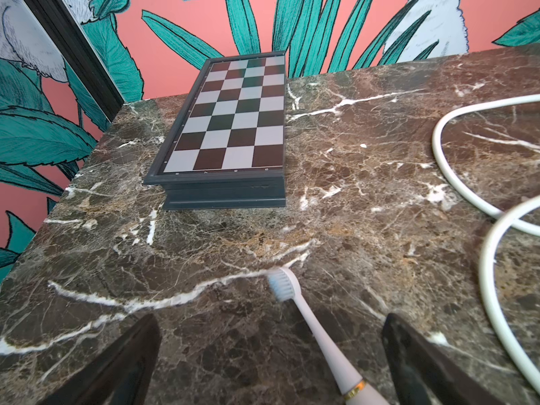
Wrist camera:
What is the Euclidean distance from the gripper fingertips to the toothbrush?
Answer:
roughly 66mm
